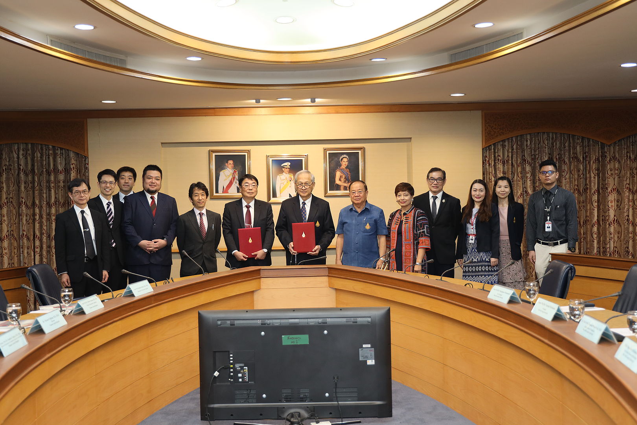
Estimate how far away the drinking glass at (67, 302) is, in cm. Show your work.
Edges: (66, 287), (66, 314)
Physical size ≈ 13.3 cm
Apparent size = 314 − 287 = 27 px
Focal length ≈ 540 px
Depth = focal length × physical size / apparent size = 540 × 13.3 / 27 = 266.0 cm
